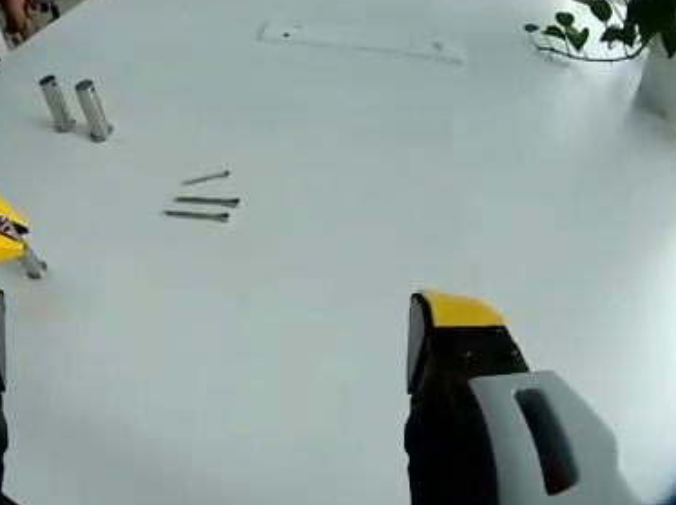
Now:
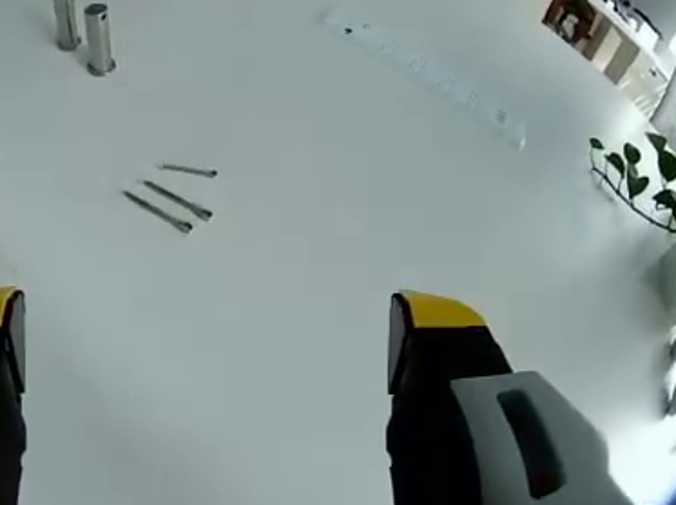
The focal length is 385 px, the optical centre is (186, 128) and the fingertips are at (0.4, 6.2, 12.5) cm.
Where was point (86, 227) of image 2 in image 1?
[144, 247]
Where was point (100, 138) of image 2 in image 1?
[126, 182]
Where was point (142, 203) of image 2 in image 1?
[181, 214]
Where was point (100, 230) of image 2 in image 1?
[157, 245]
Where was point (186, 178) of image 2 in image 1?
[208, 184]
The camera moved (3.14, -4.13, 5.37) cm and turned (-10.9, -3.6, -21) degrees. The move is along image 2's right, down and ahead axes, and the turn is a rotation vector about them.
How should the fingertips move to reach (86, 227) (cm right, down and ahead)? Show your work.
Match in image 1: (144, 247)
Lens distortion: small
With the camera's turn undone = (144, 247) rotated by (10.9, 3.6, 21) degrees = (144, 154)
Shift in y = 154 - 227 = -73 px
Pixels from centre = 154 - 128 = 26 px
Depth = (focal length * move down - pixels from centre * move ahead) / shift = (385 * (-4.13) - 26 * 5.37) / (-73) = (-1590.05 - 139.62) / (-73) = -1729.67 / (-73) = 23.7 cm
Right of the camera ≈ -6.5 cm
Down from the camera ≈ 6.4 cm
Offset = (right, down, depth) - fingertips = (-6.5, 6.4, 23.7) - (0.4, 6.2, 12.5) = (-6.9, 0.2, 11.2) cm
Between the fingers? no
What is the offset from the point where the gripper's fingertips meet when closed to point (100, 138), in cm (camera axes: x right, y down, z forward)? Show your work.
Match in image 1: (126, 182)
Lens distortion: small
With the camera's turn undone = (126, 182) rotated by (10.9, 3.6, 21) degrees = (148, 89)
Shift in y = 89 - 138 = -49 px
Pixels from centre = 89 - 128 = -39 px
Depth = (focal length * move down - pixels from centre * move ahead) / shift = (385 * (-4.13) - (-39) * 5.37) / (-49) = (-1590.05 - (-209.43)) / (-49) = -1380.62 / (-49) = 28.2 cm
Right of the camera = (x - centre x) * depth / focal length = (100 - 186) * 28.2 / 385 = -6.3 cm
Down from the camera = (y - centre y) * depth / focal length = (138 - 128) * 28.2 / 385 = 0.7 cm
Offset = (right, down, depth) - fingertips = (-6.3, 0.7, 28.2) - (0.4, 6.2, 12.5) = (-6.7, -5.5, 15.7) cm
Between the fingers? no
